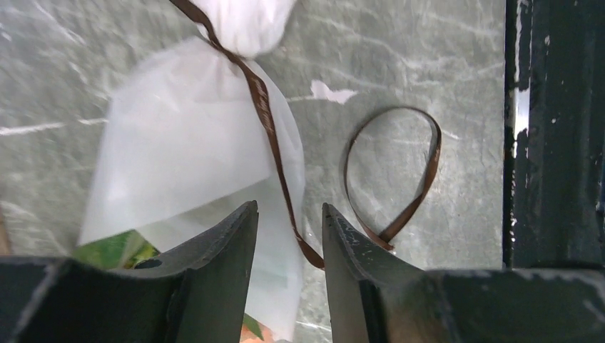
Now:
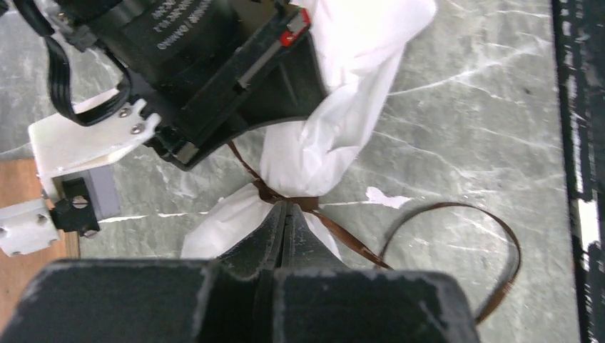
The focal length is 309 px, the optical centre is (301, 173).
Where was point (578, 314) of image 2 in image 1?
[503, 198]
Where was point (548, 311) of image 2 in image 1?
[479, 198]
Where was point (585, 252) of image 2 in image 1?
[515, 140]
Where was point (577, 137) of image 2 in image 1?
[520, 23]
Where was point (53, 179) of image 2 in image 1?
moved
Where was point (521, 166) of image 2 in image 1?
[466, 55]
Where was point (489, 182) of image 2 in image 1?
[434, 73]
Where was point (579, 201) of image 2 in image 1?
[516, 90]
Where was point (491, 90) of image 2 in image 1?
out of view
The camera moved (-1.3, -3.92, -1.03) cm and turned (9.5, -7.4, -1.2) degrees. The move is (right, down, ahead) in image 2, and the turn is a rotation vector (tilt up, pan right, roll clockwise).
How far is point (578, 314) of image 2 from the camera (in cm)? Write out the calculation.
Match in image 1: (503, 198)
Lens distortion: small
With the camera's turn undone = (503, 198) rotated by (-9.5, 7.4, 1.2) degrees = (572, 262)
Disparity in y = 262 - 314 = -52 px
Pixels from centre = 262 - 173 = 89 px
Depth = (focal length × move down - pixels from centre × move ahead) / disparity = (309 × (-3.92) - 89 × (-1.03)) / (-52) = (-1211.28 - (-91.67)) / (-52) = -1119.61 / (-52) = 21.5 cm
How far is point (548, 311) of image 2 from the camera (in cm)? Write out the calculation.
Match in image 1: (479, 198)
Lens distortion: small
With the camera's turn undone = (479, 198) rotated by (-9.5, 7.4, 1.2) degrees = (542, 260)
Disparity in y = 260 - 311 = -51 px
Pixels from centre = 260 - 173 = 87 px
Depth = (focal length × move down - pixels from centre × move ahead) / disparity = (309 × (-3.92) - 87 × (-1.03)) / (-51) = (-1211.28 - (-89.61)) / (-51) = -1121.67 / (-51) = 22.0 cm
